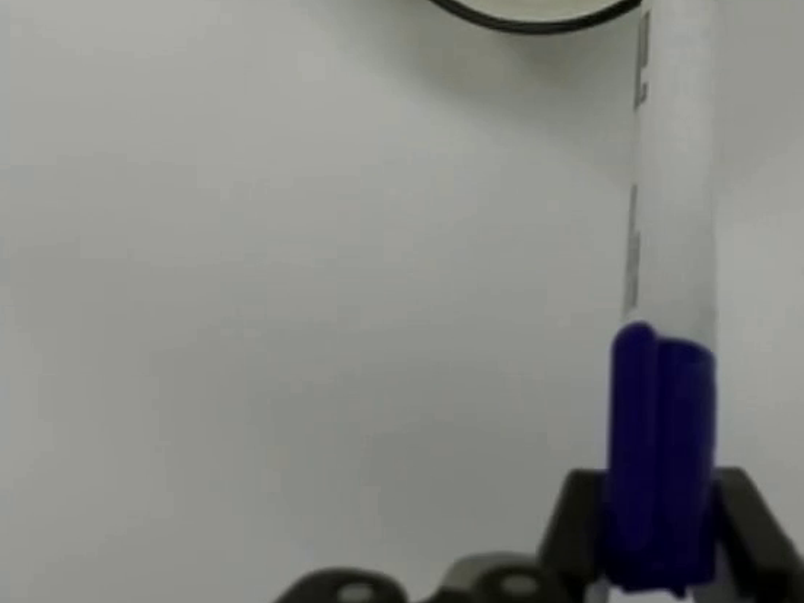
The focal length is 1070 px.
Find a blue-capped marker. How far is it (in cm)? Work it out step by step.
Location: (658, 481)
Edges: (624, 278), (713, 279)
Size in pixels = sqrt((713 - 624)**2 + (279 - 278)**2) = 89 px
Physical size ~ 1.4 cm
Distance = focal length * physical size / size in pixels = 1070 * 1.4 / 89 = 16.8 cm
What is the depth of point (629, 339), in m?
0.166
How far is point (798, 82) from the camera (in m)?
0.339
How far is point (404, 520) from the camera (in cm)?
40.8
